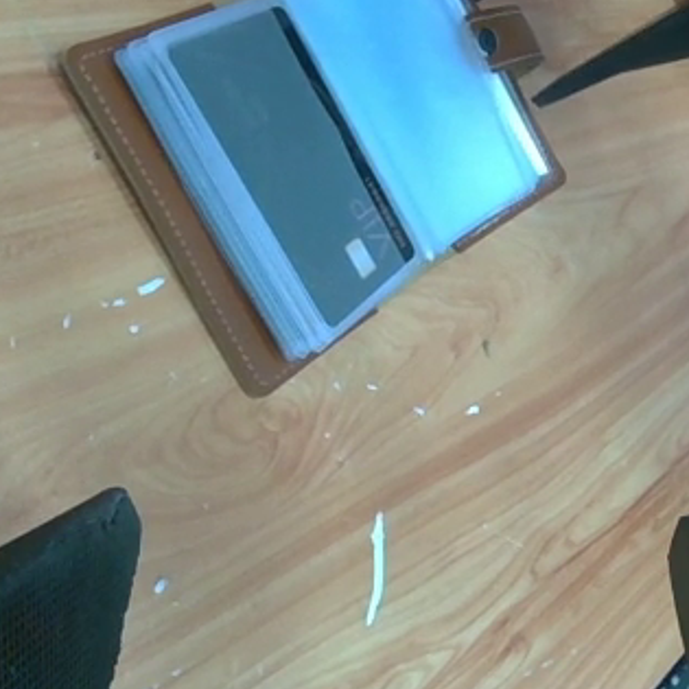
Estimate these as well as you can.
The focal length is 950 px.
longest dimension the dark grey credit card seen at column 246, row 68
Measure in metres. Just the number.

0.086

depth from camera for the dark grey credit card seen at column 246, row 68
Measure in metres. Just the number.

0.265

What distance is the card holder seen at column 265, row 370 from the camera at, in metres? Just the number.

0.268

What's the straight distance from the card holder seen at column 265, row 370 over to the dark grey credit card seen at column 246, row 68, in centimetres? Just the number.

8.5

